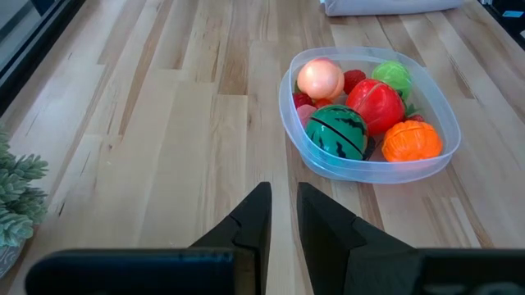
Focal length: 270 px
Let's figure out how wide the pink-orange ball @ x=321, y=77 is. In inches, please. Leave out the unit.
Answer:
2.0
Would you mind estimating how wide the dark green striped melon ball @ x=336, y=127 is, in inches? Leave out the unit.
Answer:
2.2
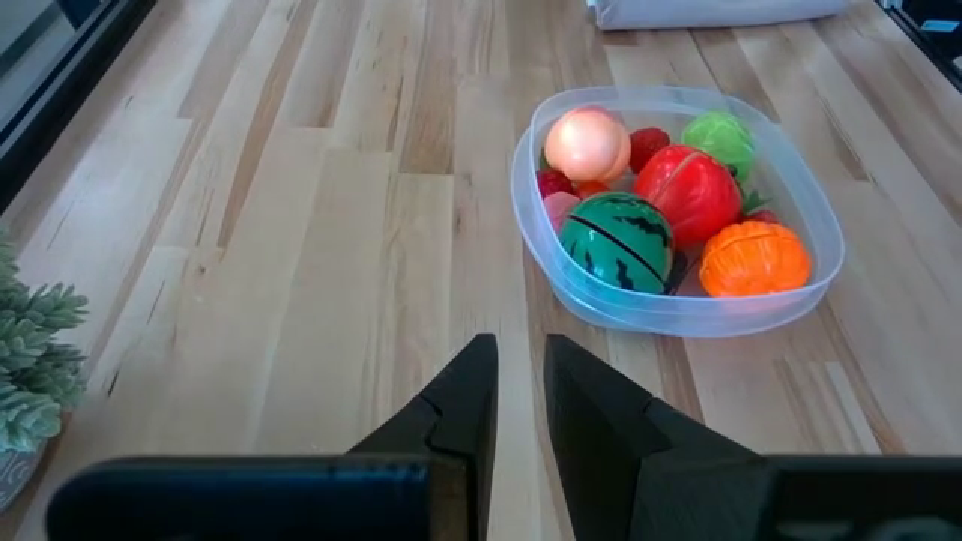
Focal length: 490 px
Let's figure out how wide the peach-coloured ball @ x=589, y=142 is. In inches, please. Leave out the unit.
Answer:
2.0
